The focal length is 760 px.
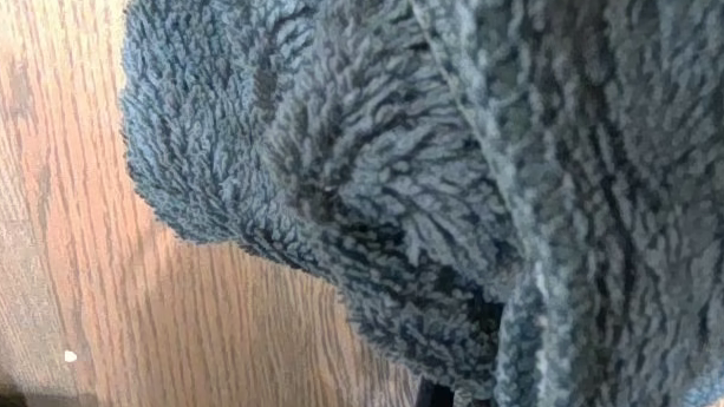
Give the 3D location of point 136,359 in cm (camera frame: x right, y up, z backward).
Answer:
(-14.8, -10.3, -51.7)

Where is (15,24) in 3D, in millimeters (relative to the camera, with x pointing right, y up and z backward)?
(-188, 97, -460)

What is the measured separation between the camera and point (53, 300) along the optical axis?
511mm

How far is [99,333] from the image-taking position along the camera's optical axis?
51.4cm

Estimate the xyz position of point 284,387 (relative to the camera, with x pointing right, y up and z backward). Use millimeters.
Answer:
(-53, -123, -512)

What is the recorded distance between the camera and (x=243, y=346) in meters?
0.51

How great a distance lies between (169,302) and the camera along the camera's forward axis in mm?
502

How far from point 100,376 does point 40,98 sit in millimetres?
183

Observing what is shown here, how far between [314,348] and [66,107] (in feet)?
0.67

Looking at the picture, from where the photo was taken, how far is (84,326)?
1.685 ft

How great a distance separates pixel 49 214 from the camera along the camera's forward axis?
0.49 m

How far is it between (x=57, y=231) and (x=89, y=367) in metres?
0.10

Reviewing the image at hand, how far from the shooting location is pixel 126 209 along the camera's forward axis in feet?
1.59

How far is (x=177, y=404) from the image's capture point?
52.5 cm

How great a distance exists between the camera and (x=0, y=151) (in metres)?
0.48
